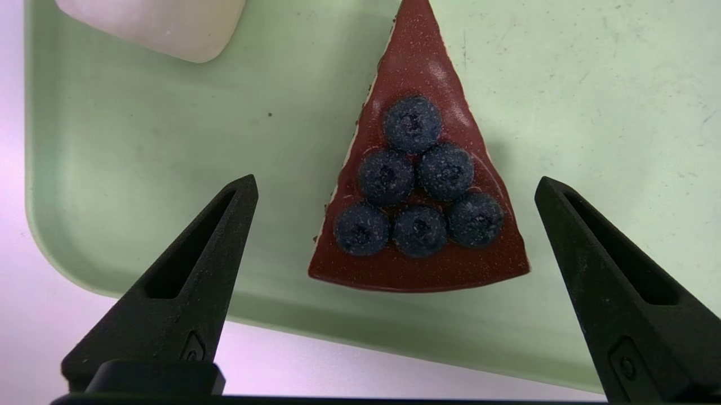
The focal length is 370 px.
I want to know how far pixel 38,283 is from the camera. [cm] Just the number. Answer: 17.0
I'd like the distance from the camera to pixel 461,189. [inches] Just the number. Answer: 3.9
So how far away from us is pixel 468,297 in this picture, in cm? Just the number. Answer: 16.0
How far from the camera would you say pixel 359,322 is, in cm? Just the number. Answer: 16.4
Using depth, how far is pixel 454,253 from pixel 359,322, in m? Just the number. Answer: 0.073
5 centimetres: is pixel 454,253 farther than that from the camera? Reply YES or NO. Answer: YES
